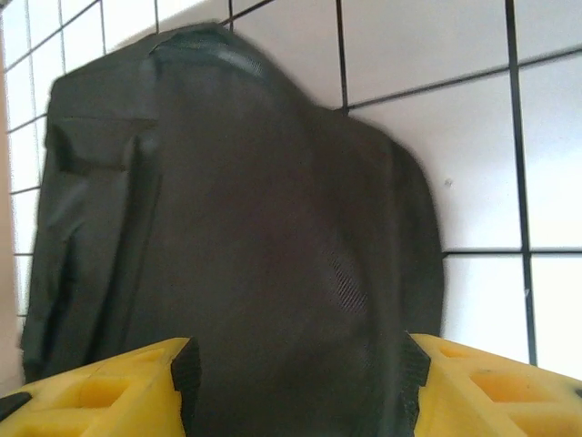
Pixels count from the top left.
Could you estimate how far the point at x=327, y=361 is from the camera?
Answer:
9 in
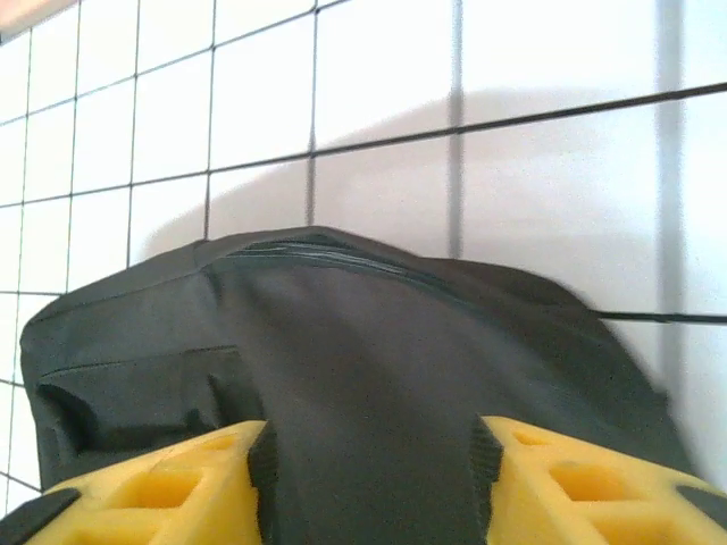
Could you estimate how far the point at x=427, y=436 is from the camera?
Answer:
7 in
